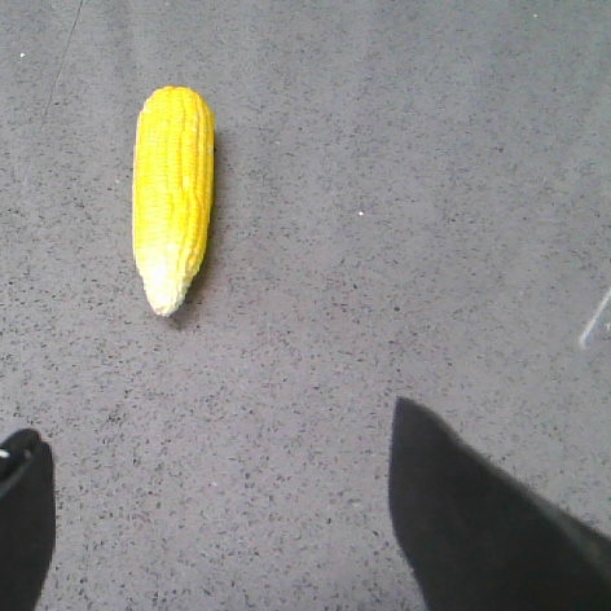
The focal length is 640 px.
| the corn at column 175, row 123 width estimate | 5 centimetres |
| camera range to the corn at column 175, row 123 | 40 centimetres |
